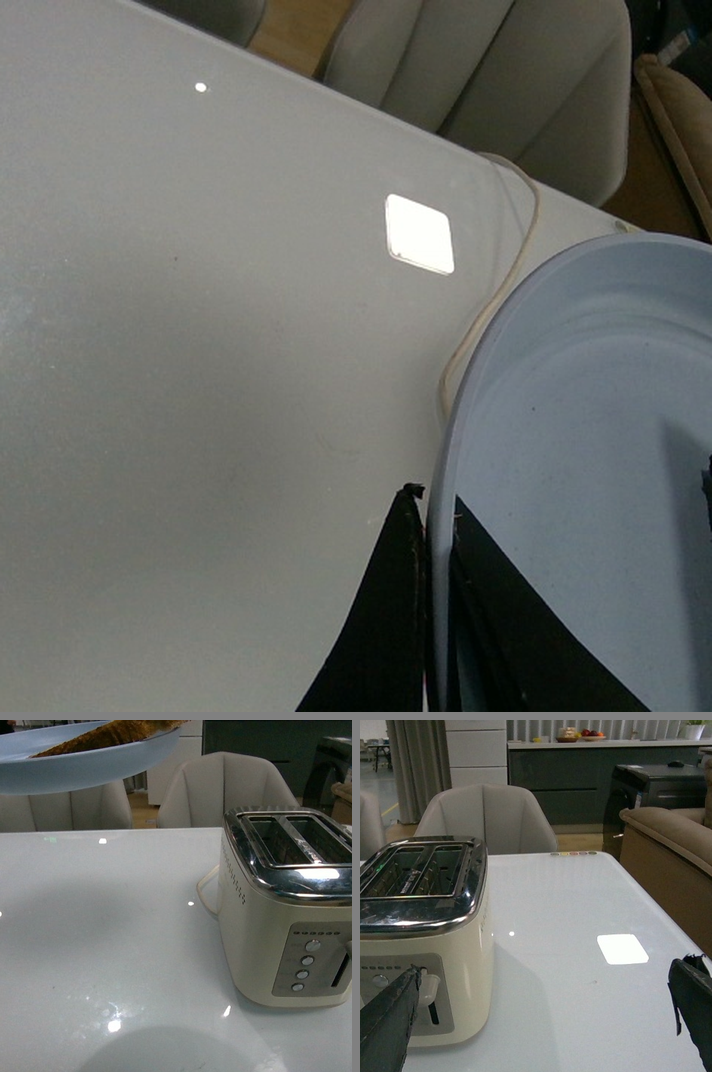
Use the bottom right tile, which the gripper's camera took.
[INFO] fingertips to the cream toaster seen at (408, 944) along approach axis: 129 millimetres
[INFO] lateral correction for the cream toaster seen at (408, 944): left
